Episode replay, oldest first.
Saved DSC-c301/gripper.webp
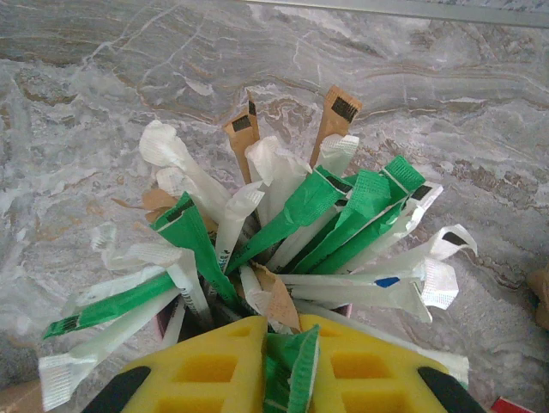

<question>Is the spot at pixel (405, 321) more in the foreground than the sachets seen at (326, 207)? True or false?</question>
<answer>false</answer>
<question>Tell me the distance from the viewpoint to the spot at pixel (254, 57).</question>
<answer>around 0.363 m</answer>
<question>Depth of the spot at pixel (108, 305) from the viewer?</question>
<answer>around 0.110 m</answer>
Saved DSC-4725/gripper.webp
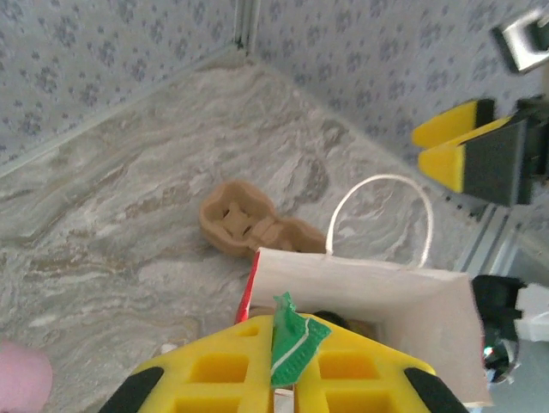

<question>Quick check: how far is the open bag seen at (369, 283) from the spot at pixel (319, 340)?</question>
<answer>around 0.310 m</answer>
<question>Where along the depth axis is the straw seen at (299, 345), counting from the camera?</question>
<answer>around 0.070 m</answer>
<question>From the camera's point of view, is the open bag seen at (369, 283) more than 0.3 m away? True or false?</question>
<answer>true</answer>
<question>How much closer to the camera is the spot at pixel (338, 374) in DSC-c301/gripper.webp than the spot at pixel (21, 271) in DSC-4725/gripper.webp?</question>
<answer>0.429 m</answer>
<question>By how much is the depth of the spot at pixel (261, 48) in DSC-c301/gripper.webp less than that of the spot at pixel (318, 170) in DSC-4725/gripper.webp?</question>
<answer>0.335 m</answer>
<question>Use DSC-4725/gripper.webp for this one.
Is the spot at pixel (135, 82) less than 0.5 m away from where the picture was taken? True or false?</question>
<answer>false</answer>
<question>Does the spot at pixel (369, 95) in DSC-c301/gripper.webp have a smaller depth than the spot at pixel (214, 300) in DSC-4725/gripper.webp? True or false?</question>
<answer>true</answer>
